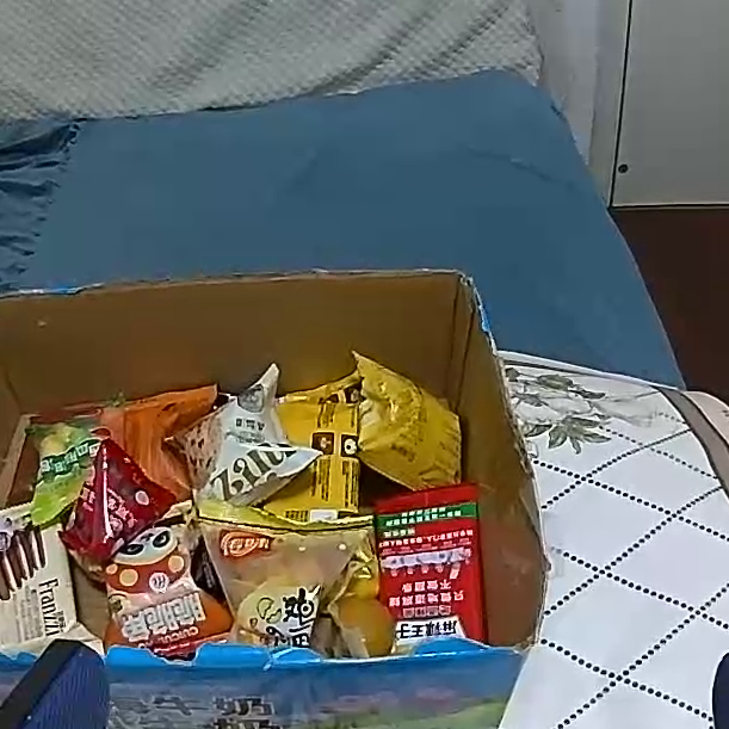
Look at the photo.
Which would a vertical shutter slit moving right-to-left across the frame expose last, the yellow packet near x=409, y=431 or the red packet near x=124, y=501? The red packet
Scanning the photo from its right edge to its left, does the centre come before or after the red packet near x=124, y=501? Before
